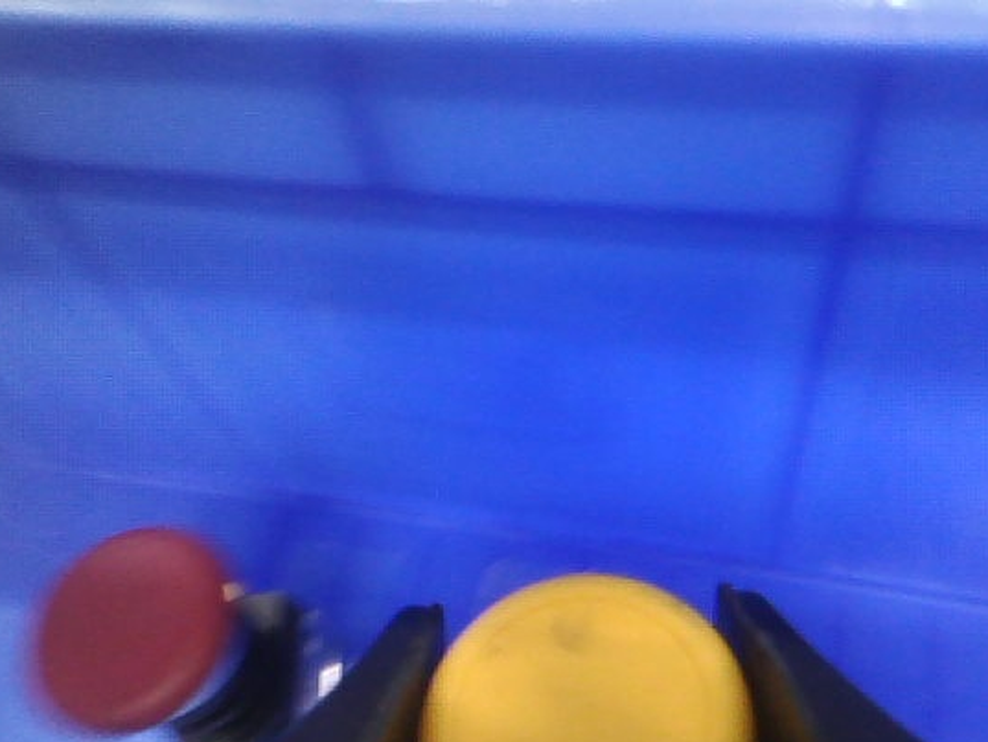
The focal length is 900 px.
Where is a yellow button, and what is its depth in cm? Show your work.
Location: (587, 718)
Edge pixels: (422, 729), (753, 729)
Size in the image = 753 − 422 = 331 px
Real size ≈ 3.3 cm
Distance from the camera = focal length × real size ÷ size in the image = 900 × 3.3 ÷ 331 = 9.0 cm
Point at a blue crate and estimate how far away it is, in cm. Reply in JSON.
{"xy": [460, 302], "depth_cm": 16.6}
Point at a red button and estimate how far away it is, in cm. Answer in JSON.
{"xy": [137, 621], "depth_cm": 17.0}
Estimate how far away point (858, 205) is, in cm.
13.0
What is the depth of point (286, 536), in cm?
25.7
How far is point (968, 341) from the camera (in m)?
0.148
